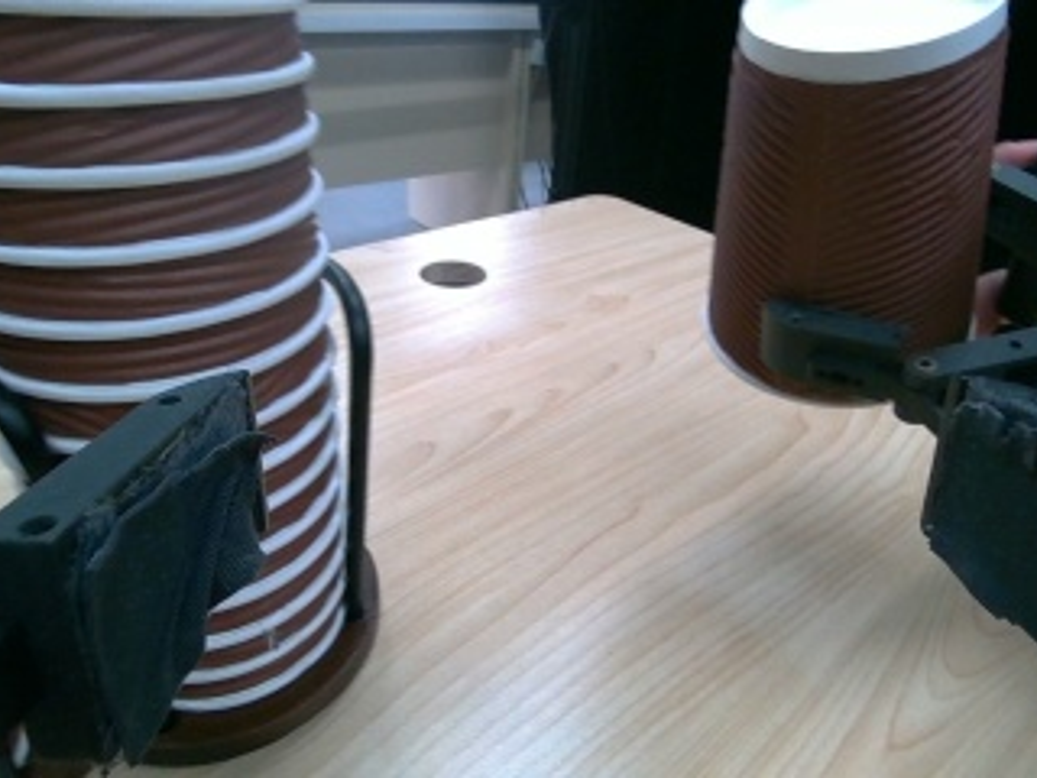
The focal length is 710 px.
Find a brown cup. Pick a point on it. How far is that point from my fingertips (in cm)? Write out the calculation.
Where the fingertips would meet: pixel (581, 436), depth: about 11.4 cm
Brown cup: pixel (863, 105), depth: about 17.9 cm
Forward = object depth - fingertip depth = 17.9 - 11.4 = 6.5 cm
Right of the fingertips: about 7.8 cm
Down from the fingertips: about -8.0 cm
Straight-line distance = sqrt(forward^2 + right^2 + down^2) = sqrt(6.5^2 + 7.8^2 + (-8.0)^2) = 12.9 cm
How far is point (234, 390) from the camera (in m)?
0.09
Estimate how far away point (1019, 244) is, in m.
0.22
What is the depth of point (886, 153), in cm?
18.3
